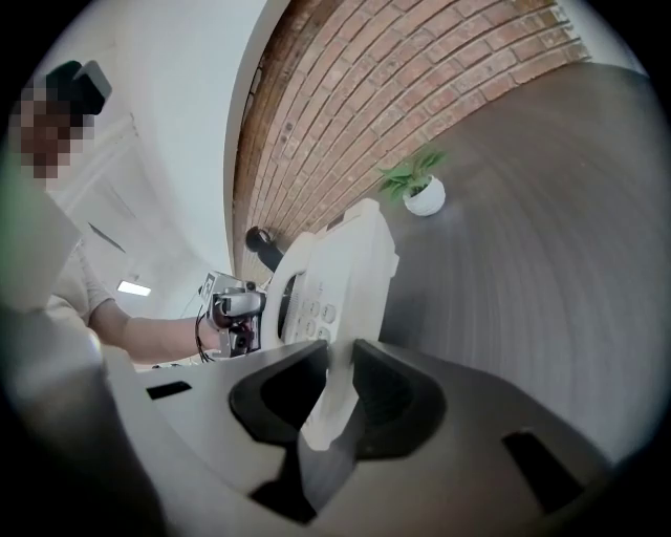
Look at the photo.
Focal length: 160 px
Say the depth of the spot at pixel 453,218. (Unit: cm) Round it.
18cm
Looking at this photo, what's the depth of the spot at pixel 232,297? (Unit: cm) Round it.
19cm
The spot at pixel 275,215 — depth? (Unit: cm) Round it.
108cm
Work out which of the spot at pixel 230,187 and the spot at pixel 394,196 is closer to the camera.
the spot at pixel 394,196
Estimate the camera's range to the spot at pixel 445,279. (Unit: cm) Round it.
15cm
